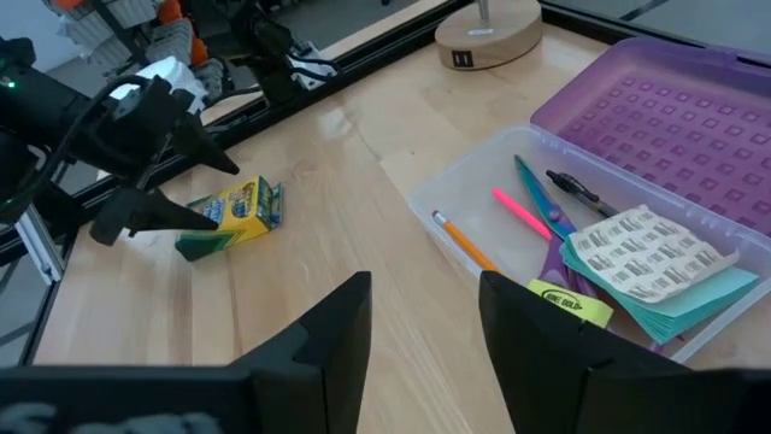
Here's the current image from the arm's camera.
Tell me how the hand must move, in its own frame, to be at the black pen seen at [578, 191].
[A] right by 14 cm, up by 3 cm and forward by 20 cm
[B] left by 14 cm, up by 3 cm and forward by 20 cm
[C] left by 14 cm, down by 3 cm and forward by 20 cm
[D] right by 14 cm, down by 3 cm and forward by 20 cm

D

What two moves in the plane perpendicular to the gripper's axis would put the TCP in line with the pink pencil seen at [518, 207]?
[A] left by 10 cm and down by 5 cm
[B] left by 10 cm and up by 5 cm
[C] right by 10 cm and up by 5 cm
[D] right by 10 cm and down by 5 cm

D

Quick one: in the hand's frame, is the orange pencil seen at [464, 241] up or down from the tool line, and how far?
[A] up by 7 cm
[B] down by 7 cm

B

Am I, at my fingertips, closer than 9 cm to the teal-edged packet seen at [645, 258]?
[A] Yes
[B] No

B

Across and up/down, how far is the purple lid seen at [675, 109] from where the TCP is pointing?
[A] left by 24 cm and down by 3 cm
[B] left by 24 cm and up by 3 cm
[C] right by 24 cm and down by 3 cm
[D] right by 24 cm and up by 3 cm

D

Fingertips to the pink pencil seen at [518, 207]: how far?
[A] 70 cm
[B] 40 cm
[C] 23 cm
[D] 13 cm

C

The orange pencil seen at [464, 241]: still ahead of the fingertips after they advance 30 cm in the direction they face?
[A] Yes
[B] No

B

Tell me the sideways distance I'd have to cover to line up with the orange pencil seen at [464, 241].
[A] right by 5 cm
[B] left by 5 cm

A

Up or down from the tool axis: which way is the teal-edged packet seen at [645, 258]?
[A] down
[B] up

A

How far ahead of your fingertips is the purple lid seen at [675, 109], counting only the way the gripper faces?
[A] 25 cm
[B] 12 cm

A

